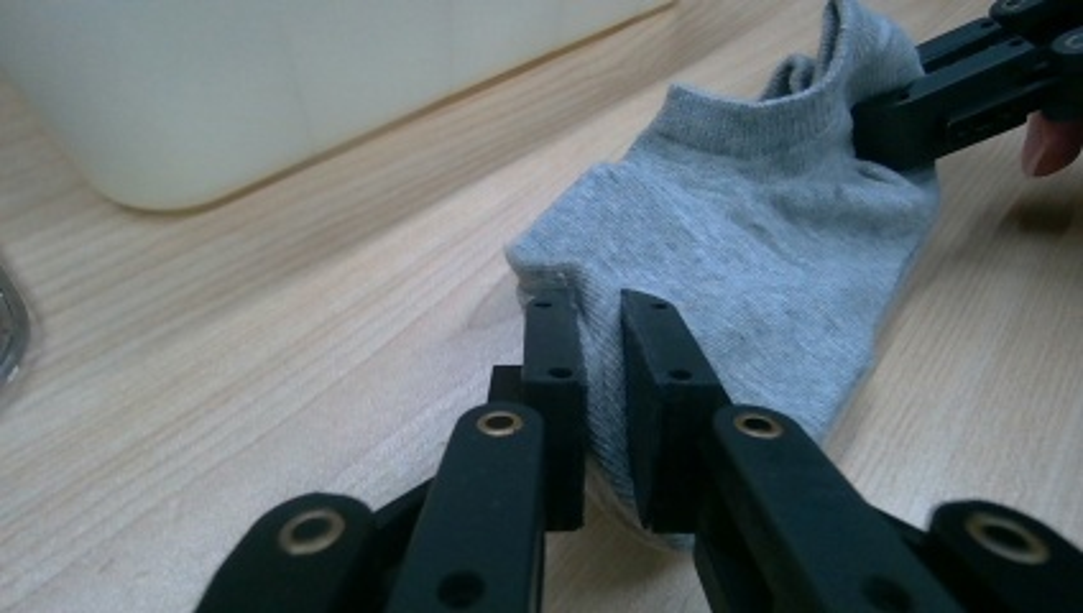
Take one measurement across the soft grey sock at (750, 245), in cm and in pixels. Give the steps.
Physical span ≈ 8.2 cm
Edge pixels: (669, 95), (839, 410)
Span in pixels = √((839 - 669)² + (410 - 95)²) = 358 px
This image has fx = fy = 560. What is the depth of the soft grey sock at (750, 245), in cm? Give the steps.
Distance = focal length × physical span / span in pixels = 560 × 8.2 / 358 = 12.8 cm
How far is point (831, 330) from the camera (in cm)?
11.8
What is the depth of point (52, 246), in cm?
15.2
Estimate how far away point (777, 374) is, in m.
0.103
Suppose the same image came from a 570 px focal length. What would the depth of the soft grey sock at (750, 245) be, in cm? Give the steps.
Distance = focal length × physical span / span in pixels = 570 × 8.2 / 358 = 13.1 cm
